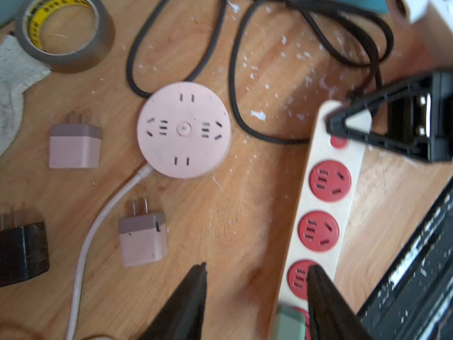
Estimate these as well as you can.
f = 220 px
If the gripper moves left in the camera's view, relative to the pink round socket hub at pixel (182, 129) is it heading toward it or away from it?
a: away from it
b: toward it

b

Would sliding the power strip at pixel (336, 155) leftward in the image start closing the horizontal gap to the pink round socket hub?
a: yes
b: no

a

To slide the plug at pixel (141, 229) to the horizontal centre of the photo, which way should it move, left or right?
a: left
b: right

b

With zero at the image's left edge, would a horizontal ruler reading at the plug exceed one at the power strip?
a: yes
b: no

b

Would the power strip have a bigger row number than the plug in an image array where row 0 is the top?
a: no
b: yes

a

